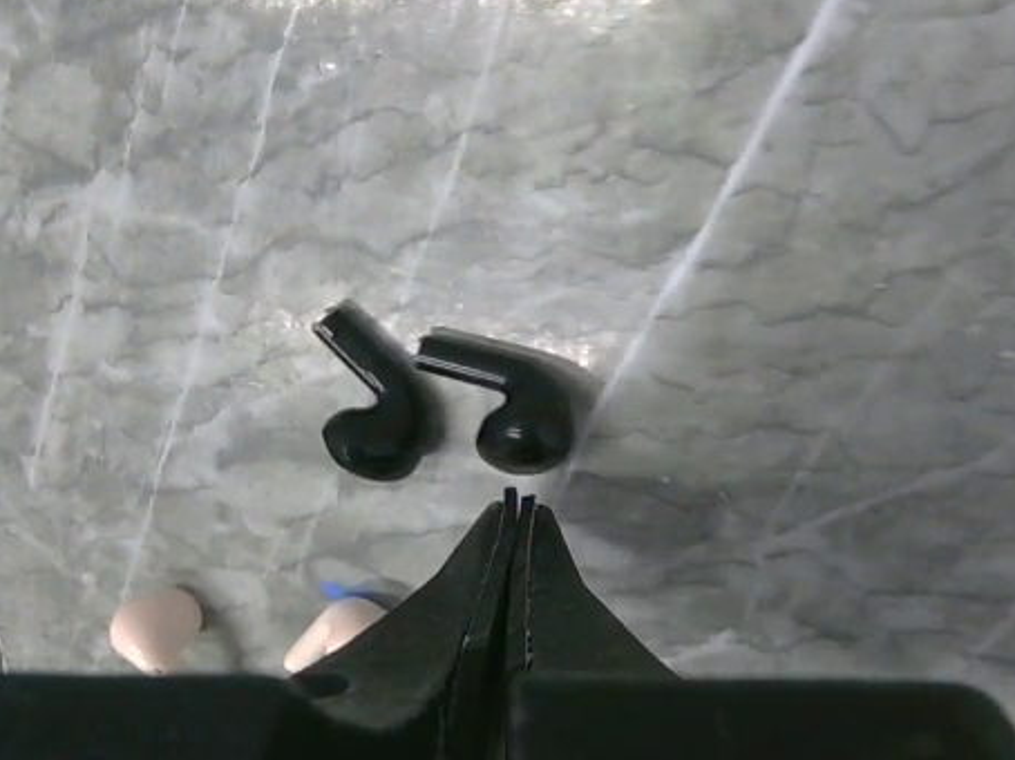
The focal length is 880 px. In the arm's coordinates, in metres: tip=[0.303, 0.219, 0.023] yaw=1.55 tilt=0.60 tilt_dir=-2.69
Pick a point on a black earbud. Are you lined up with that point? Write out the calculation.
Black earbud: at (526, 437)
Going straight down, the gripper lands at: (539, 498)
Gap right in the picture ≈ 0.001 m
Gap up in the picture ≈ 0.015 m
Picture right, in the arm's axes = (cos(yaw), sin(yaw)) = (cos(1.55), sin(1.55)) = (0.021, 1.000)
Picture up, in the arm's axes = (-sin(yaw), cos(yaw)) = (-1.000, 0.021)
Move = gap right × picture right + gap up × picture up = 0.001 × (0.021, 1.000) + 0.015 × (-1.000, 0.021) = (-0.015, 0.001) m
Goal = tip + move = (0.303, 0.219) + (-0.015, 0.001) = (0.288, 0.220) m
Distance to move = √((-0.015)² + 0.001²) = 0.015 m
Lined up (within 0.02 m)? 0.015 < 0.02, so yes
